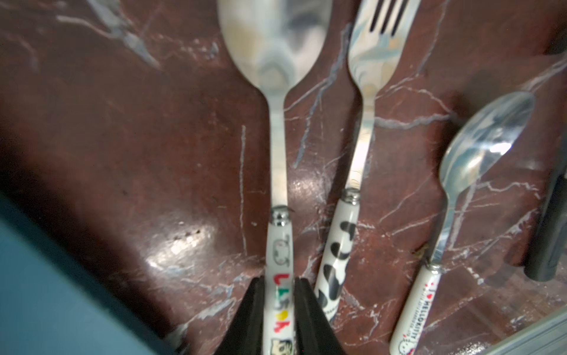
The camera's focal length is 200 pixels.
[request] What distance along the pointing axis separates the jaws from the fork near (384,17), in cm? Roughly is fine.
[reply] 3 cm forward.
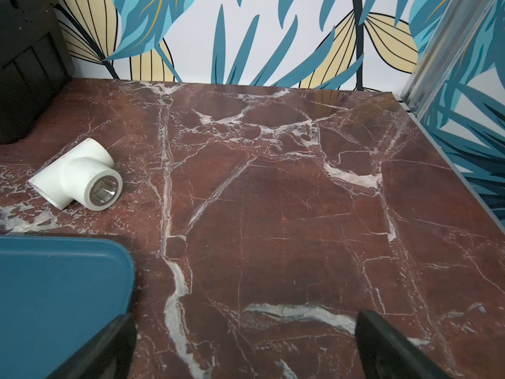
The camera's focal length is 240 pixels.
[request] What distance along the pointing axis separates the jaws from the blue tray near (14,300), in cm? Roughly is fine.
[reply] 5 cm forward.
